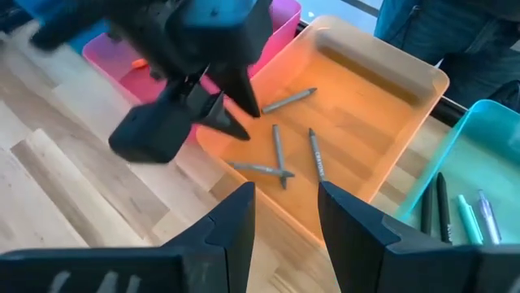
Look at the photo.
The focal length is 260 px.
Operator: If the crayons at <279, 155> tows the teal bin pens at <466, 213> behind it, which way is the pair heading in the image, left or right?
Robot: left
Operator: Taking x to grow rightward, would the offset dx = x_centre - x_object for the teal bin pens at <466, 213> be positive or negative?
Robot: negative
